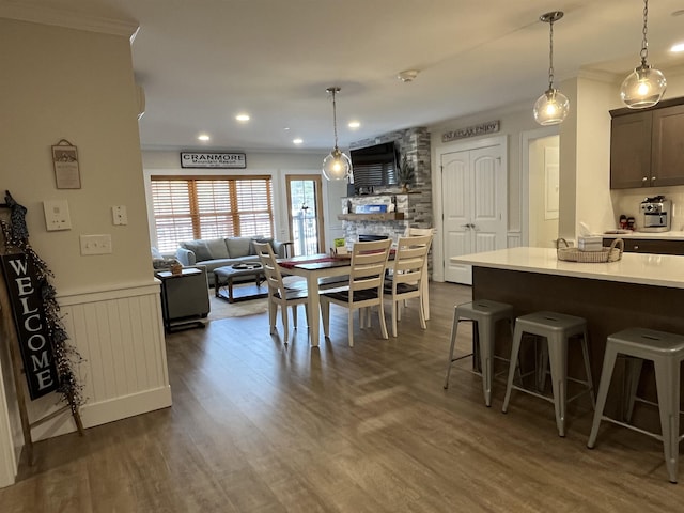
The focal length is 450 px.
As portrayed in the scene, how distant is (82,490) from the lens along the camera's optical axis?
85.0 inches

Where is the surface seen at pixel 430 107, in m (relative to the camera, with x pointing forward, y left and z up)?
(5.56, -1.09, 1.85)

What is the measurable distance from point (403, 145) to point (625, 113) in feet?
10.8

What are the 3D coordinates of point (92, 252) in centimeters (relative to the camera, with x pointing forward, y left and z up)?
(273, 152, 2)

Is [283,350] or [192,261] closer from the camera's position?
[283,350]

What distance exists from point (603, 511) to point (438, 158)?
578 centimetres

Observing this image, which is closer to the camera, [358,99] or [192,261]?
[358,99]

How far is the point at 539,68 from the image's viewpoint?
4.09m

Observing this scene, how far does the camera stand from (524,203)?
230 inches

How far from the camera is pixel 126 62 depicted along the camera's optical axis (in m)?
2.77

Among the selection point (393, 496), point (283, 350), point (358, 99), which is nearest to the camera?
point (393, 496)

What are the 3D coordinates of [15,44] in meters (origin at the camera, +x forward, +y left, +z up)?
(2.46, 1.79, 1.16)

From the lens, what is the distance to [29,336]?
242 centimetres

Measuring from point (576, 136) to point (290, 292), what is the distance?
3171 mm

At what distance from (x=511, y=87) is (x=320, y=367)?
350 cm

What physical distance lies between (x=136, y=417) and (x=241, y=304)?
3.37 meters

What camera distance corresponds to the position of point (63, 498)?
210cm

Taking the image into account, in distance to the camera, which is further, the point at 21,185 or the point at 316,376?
the point at 316,376

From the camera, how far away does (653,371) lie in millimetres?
2379

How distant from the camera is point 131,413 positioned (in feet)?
9.51

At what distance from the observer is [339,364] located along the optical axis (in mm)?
3674

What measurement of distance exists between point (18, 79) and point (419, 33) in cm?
247

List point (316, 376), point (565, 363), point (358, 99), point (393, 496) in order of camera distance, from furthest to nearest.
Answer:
point (358, 99), point (316, 376), point (565, 363), point (393, 496)
